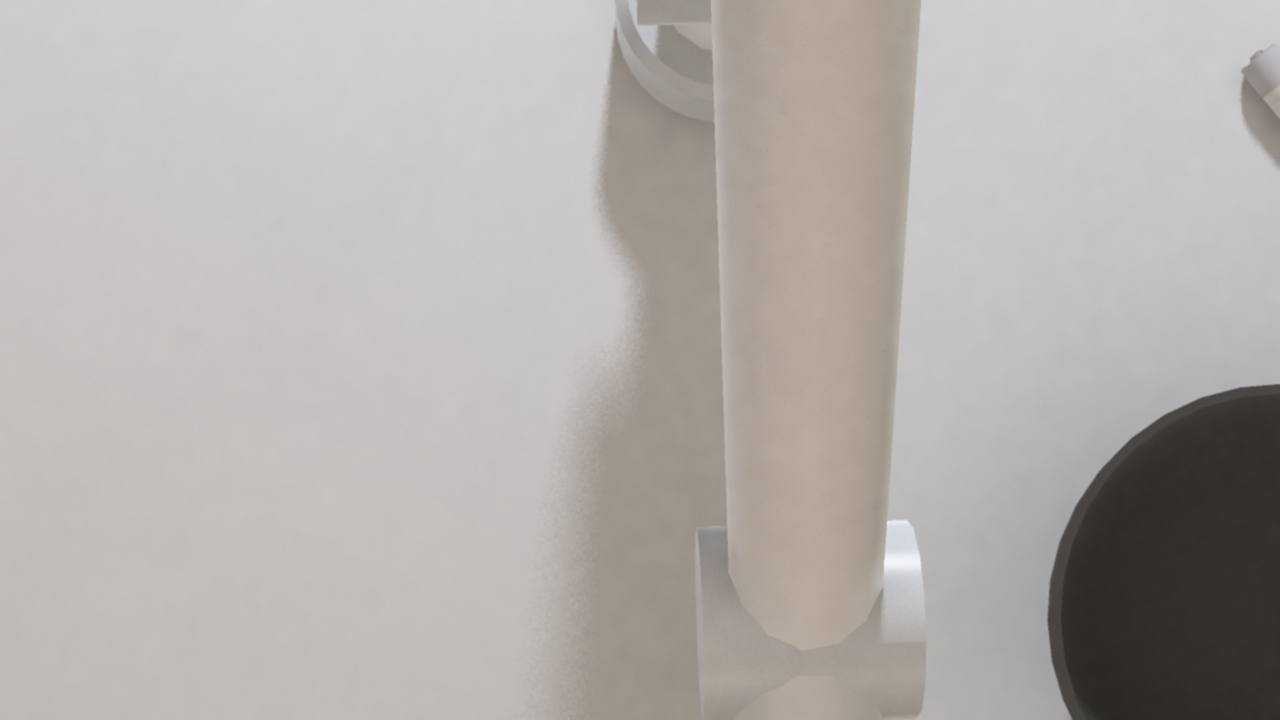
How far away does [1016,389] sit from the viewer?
67.0cm

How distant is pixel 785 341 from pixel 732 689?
0.428ft

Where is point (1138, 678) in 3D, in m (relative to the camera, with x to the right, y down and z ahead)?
(0.160, 0.102, 0.652)

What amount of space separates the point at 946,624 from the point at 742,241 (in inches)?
10.26

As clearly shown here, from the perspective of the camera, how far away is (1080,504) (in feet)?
1.982

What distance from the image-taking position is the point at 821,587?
0.520m

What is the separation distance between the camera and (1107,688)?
0.642 meters

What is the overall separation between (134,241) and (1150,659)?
1.178 ft

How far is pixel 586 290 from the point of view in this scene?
0.674 meters

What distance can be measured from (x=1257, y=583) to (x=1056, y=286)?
11.6cm

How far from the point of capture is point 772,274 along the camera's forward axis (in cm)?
43.8

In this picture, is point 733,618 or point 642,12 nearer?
point 733,618

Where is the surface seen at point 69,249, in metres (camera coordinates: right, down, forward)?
(-0.189, -0.037, 0.675)

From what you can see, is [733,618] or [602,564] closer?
[733,618]

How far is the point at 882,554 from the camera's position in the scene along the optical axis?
53.0 cm

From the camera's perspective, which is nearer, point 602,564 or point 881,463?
point 881,463

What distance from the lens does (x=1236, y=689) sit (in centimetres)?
65.4

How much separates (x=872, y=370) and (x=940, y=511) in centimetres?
21.1

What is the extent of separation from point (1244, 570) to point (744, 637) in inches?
8.09

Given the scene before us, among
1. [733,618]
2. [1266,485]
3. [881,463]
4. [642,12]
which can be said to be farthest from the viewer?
[1266,485]

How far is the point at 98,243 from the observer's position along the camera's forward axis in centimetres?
67.5

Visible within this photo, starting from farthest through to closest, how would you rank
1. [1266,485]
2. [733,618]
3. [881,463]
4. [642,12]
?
1. [1266,485]
2. [642,12]
3. [733,618]
4. [881,463]

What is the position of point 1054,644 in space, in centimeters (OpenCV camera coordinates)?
(12.2, 8.4, 59.9)
